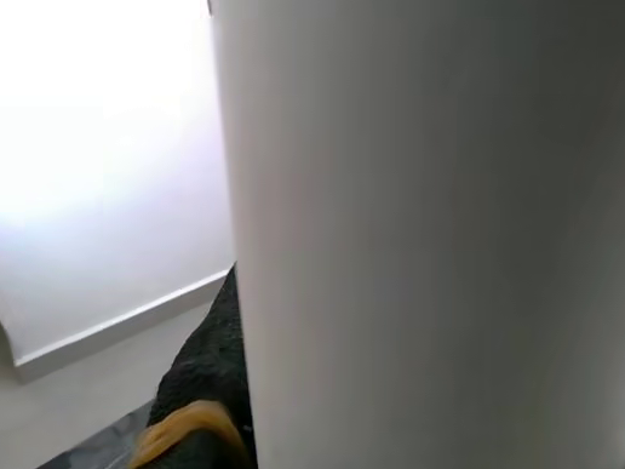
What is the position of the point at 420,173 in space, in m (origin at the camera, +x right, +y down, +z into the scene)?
(0.008, -0.004, 0.035)

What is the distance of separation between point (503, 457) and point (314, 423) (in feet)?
0.059

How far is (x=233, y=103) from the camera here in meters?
0.040

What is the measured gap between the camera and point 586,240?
0.035m

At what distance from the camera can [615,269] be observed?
0.118 feet

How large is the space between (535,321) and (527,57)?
0.020 metres

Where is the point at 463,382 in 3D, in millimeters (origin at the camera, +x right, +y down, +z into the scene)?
(13, 13, 42)

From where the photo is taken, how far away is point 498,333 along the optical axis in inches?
1.55

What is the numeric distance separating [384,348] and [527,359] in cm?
1.2

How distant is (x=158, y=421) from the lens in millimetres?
70

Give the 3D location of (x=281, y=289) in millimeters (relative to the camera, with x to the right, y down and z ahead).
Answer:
(-3, 5, 43)

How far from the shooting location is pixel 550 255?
36mm

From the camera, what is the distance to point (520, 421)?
0.043 m

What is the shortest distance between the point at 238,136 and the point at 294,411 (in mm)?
27

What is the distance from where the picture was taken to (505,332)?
0.039m

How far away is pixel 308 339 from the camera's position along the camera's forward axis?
0.147 feet
